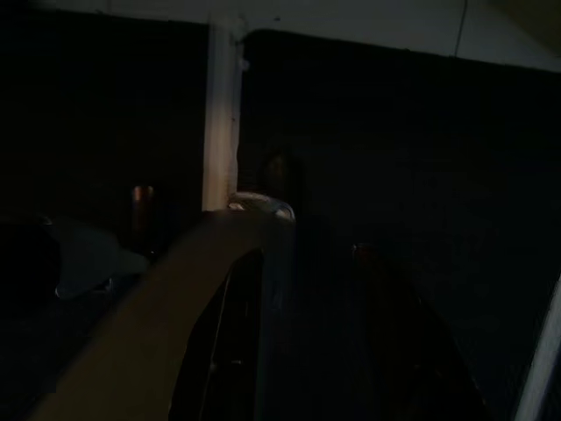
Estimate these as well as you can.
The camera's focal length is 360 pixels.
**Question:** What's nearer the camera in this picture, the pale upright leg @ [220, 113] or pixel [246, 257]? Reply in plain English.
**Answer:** Closer: pixel [246, 257]

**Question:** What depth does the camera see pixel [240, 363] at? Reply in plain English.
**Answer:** Maybe 6.7 cm.

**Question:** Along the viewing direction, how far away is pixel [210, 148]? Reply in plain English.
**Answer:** Maybe 63.0 cm.

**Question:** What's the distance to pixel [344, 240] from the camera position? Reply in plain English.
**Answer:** Maybe 65.0 cm.

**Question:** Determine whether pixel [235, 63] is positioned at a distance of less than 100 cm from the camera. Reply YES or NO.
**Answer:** YES

